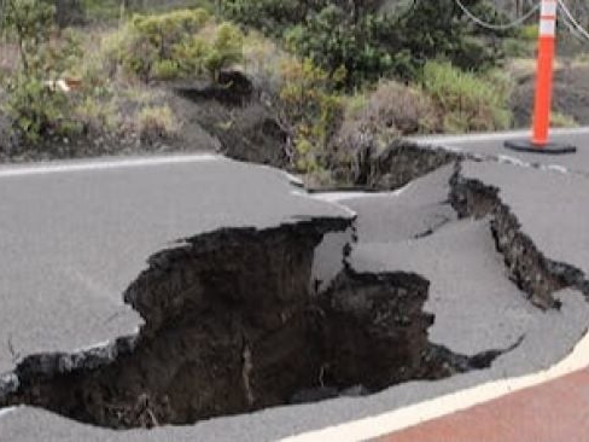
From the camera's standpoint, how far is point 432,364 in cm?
449

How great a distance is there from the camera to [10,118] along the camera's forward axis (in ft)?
27.9

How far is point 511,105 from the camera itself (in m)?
11.8

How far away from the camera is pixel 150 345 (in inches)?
188

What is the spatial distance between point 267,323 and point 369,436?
2.60m

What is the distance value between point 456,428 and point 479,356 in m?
1.08

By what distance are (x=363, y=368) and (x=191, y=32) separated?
678cm

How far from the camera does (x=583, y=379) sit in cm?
356

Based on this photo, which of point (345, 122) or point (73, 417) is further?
point (345, 122)

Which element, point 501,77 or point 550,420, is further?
point 501,77

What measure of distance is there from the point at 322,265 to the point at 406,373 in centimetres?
116

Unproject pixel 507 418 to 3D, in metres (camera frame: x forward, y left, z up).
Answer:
(3.24, -0.75, -0.70)

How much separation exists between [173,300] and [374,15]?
693 cm

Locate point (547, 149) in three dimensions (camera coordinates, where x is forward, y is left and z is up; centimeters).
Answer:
(829, -229, 65)

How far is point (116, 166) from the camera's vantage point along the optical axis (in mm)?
7262

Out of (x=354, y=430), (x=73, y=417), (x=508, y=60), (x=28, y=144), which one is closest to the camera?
(x=354, y=430)

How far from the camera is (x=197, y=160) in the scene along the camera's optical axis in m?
7.62

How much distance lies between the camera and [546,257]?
515cm

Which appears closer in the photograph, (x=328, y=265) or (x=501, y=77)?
(x=328, y=265)

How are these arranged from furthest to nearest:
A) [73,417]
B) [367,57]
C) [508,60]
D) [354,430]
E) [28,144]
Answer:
[508,60], [367,57], [28,144], [73,417], [354,430]

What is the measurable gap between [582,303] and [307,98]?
566 cm

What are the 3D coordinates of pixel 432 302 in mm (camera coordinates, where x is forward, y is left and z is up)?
(5008, -754, -444)

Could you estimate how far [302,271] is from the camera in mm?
5820
